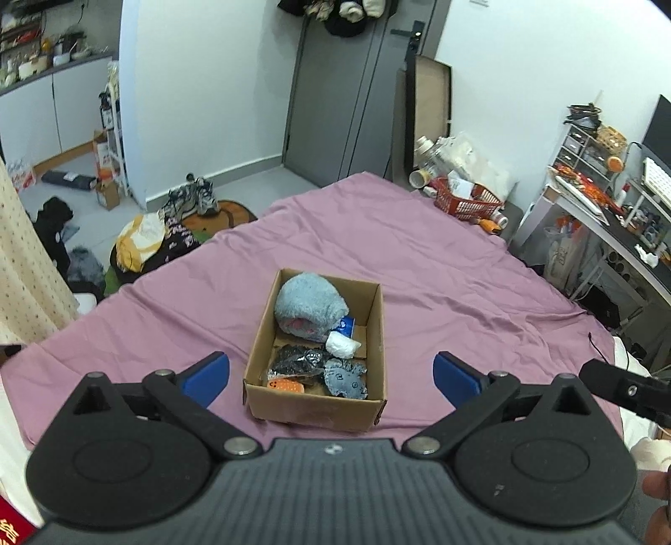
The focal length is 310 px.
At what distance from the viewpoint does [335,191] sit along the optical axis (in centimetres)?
76.6

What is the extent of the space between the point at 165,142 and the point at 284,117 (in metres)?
0.710

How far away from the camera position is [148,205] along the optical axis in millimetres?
1229

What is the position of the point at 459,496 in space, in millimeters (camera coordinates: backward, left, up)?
(-44, -23, -39)

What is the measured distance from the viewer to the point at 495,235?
0.795 meters

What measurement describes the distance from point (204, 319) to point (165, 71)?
44.90 inches

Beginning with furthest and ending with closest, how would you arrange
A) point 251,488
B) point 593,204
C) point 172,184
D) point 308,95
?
1. point 308,95
2. point 172,184
3. point 593,204
4. point 251,488

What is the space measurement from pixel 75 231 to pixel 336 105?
140.3cm

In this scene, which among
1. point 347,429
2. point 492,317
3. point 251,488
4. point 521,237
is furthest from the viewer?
point 521,237

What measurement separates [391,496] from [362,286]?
39.6 cm

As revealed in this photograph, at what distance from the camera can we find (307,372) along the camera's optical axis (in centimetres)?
36.5

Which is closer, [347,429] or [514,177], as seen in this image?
[347,429]

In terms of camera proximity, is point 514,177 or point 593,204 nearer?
point 593,204

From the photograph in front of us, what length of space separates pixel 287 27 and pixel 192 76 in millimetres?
549

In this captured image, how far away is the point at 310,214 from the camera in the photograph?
0.677 m

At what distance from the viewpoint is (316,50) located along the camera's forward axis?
4.139 ft

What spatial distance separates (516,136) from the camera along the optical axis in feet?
3.038

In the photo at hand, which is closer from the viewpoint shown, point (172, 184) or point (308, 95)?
point (172, 184)

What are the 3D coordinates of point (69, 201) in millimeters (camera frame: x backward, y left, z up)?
(-1202, 1420, 430)

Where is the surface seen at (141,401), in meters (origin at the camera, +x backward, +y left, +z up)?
(-0.077, 0.058, -0.037)

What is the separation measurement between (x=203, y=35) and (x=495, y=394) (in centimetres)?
147.5

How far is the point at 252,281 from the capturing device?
0.519 meters

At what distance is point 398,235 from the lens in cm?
68.0
